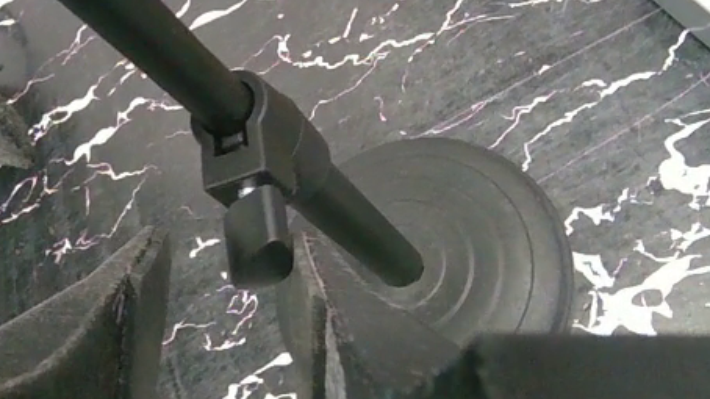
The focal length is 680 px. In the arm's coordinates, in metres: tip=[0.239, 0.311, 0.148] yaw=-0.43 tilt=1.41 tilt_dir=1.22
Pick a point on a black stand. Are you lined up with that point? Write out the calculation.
Black stand: pixel (487, 251)
Where the gripper would land if it went straight down: (402, 361)
Offset right in the picture ≈ 0.037 m
Offset up in the picture ≈ 0.036 m
Picture right, in the arm's axes = (cos(yaw), sin(yaw)) = (cos(-0.43), sin(-0.43)) = (0.909, -0.417)
Picture up, in the arm's axes = (-sin(yaw), cos(yaw)) = (0.417, 0.909)
Move = offset right · picture right + offset up · picture up = 0.037 · (0.909, -0.417) + 0.036 · (0.417, 0.909) = (0.049, 0.017) m
Goal = tip + move = (0.239, 0.311) + (0.049, 0.017) = (0.288, 0.328) m
Length of the move = √(0.049² + 0.017²) = 0.052 m
Lined up (within 0.02 m)? 0.052 ≥ 0.02, so no
